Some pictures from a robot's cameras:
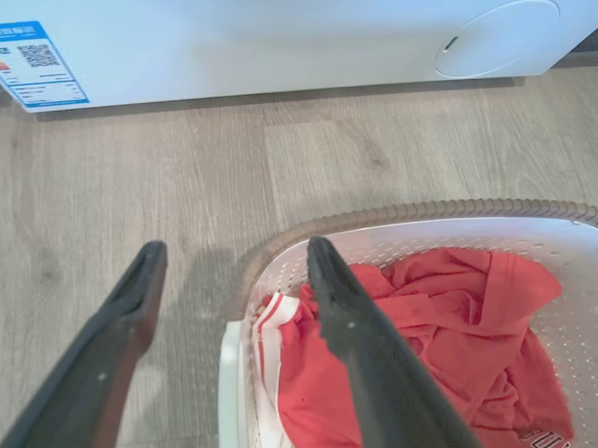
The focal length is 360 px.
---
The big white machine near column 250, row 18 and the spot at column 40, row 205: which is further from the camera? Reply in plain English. In this photo, of the big white machine near column 250, row 18 and the spot at column 40, row 205, the more distant one is the spot at column 40, row 205.
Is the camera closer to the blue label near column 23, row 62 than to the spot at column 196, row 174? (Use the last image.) yes
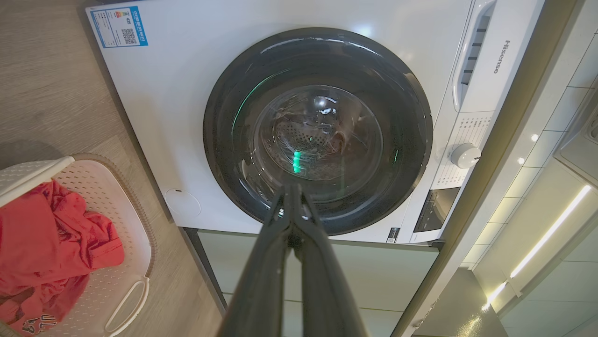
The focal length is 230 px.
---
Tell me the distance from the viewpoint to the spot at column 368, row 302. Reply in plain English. Relative to the camera, the spot at column 368, row 302 sits at a depth of 877 mm.
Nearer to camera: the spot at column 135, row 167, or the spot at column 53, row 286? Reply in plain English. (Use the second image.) Checking the spot at column 135, row 167 against the spot at column 53, row 286, the one with less depth is the spot at column 53, row 286.
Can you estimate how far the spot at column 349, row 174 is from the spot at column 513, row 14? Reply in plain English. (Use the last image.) Straight-line distance, the spot at column 513, row 14 to the spot at column 349, row 174: 404 mm.
